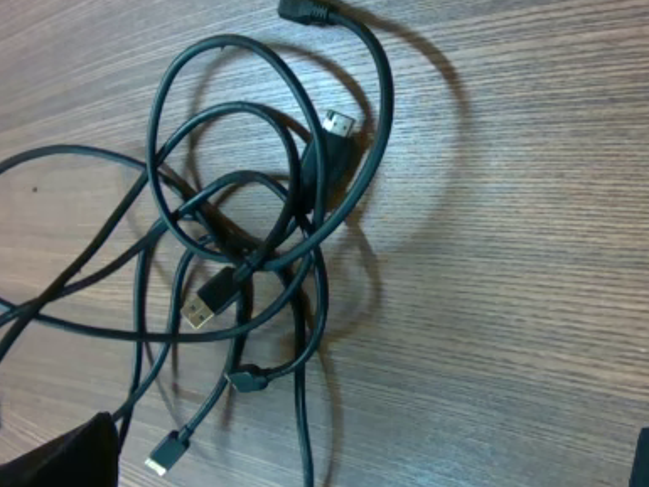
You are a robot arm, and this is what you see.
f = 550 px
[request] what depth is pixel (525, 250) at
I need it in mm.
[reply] It's roughly 220 mm from the lens.
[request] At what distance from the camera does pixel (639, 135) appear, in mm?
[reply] 189 mm or so.
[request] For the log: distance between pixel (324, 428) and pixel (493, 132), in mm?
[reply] I'd say 181 mm.
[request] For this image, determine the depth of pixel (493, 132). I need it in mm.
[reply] That's 223 mm.
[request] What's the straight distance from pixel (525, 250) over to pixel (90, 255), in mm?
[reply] 305 mm
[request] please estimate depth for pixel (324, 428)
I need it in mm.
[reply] Close to 299 mm.
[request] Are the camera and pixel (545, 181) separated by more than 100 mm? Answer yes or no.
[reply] Yes.
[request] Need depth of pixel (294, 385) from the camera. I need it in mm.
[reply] Estimated at 310 mm.
